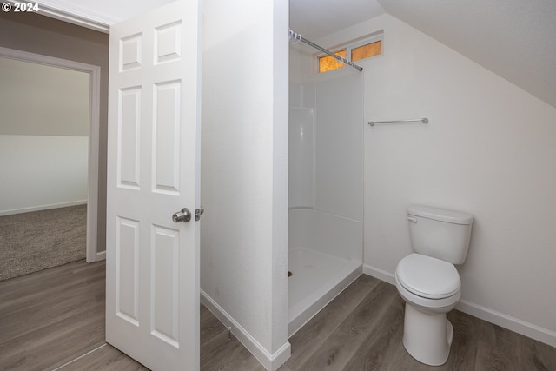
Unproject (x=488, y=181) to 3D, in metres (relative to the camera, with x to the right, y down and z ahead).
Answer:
(1.43, -0.03, 1.66)

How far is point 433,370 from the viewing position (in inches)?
52.2

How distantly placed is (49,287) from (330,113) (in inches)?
119

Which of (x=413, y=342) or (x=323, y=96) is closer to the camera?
(x=413, y=342)

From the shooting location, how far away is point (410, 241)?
6.72ft

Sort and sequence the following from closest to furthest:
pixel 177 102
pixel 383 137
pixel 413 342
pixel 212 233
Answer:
1. pixel 177 102
2. pixel 413 342
3. pixel 212 233
4. pixel 383 137

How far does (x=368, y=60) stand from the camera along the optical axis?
7.22ft

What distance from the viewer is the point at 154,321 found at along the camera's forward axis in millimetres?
1293

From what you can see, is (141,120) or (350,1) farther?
(350,1)

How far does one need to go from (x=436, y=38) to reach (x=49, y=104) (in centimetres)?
512

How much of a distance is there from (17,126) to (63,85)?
1287 mm

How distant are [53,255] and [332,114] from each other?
337 centimetres

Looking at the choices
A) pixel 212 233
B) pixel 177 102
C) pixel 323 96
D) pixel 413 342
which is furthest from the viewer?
pixel 323 96

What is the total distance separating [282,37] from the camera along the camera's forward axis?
129 centimetres

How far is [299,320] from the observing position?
5.37 ft

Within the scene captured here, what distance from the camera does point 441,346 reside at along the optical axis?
138 centimetres

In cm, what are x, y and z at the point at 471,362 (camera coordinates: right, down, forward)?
(109, 100, 138)

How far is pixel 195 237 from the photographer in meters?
1.14

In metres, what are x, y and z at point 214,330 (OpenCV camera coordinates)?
(-0.43, 0.97, 1.63)

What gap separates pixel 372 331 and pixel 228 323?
0.95m

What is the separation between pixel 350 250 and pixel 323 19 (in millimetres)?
2190

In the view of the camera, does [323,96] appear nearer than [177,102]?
No

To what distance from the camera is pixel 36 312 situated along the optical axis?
5.86 feet
